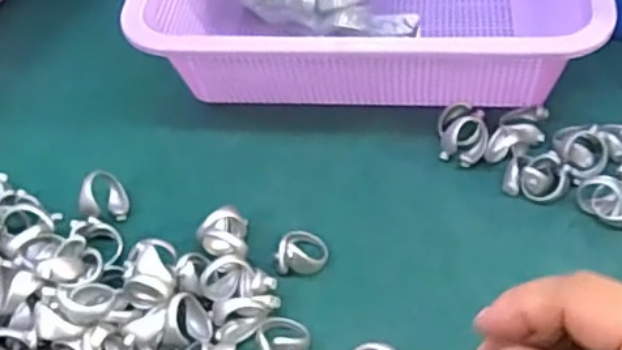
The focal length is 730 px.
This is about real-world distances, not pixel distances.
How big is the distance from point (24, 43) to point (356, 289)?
312 millimetres

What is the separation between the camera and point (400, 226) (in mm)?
385

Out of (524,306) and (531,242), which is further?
(531,242)

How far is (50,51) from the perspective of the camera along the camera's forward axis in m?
0.515

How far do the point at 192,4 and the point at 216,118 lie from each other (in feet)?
0.248

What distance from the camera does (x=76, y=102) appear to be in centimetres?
47.2

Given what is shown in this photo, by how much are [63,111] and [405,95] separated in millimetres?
215

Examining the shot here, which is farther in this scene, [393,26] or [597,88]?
[393,26]

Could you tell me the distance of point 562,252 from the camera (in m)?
0.358

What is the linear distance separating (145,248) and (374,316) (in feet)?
0.377

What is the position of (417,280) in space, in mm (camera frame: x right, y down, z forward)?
(54, 52, 361)

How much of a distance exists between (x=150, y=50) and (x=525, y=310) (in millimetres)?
248

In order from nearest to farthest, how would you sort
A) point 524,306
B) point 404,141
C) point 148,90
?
1. point 524,306
2. point 404,141
3. point 148,90

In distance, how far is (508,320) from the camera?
24.2 centimetres

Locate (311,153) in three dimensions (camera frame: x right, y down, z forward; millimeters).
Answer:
(1, -13, 431)

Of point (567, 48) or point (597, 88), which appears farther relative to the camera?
point (597, 88)

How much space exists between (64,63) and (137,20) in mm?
123

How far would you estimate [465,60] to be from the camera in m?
0.391

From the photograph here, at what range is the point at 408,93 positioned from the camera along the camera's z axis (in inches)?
16.61

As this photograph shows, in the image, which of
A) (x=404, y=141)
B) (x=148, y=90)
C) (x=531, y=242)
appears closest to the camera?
(x=531, y=242)

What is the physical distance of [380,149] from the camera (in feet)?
1.391

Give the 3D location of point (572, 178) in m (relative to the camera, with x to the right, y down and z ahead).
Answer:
(0.141, 0.002, 0.383)

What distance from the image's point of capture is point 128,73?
1.610 ft
